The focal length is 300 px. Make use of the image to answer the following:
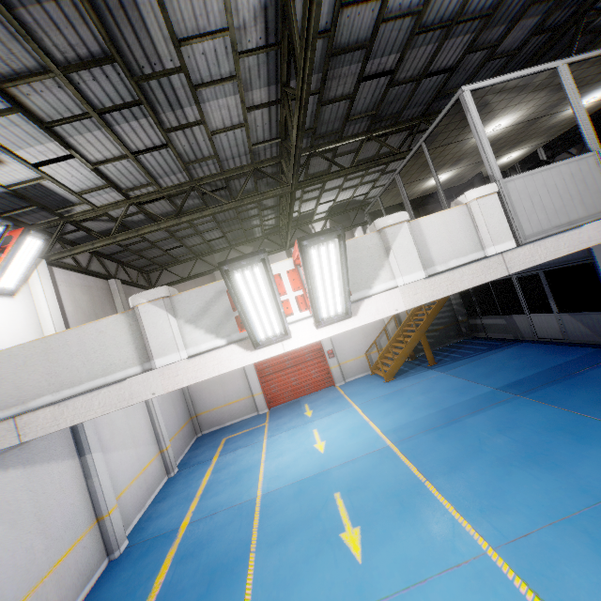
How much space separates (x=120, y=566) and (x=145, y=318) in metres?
6.80

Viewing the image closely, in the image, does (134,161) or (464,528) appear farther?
(134,161)

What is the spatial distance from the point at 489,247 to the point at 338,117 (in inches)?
228

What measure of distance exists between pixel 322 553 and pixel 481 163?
11.6 meters

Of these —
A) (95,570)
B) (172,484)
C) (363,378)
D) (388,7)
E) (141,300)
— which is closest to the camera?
(141,300)

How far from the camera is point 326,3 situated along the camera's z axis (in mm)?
5141

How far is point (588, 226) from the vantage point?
5281mm

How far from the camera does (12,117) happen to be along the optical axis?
5.30 metres

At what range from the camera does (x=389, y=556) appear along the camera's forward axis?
5.00 metres

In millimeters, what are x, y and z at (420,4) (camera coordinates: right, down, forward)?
(2294, -5677, 5758)

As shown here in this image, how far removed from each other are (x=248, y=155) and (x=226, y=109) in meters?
2.03

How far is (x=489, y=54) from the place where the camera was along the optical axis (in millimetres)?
7840

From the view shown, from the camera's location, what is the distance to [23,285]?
7625 mm

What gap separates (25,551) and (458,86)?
15.1 m

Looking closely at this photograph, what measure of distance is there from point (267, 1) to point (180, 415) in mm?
15076

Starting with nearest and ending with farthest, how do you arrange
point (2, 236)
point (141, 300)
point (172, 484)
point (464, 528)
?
point (141, 300)
point (464, 528)
point (2, 236)
point (172, 484)

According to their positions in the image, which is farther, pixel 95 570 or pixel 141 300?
pixel 95 570

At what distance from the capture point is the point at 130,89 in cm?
551

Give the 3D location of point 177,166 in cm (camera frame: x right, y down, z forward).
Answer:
(-337, -365, 820)

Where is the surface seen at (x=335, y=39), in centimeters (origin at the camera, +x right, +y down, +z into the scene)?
(69, -513, 591)

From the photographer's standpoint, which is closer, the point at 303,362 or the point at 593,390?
the point at 593,390

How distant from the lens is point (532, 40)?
7934mm

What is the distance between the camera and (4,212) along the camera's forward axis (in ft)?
25.2
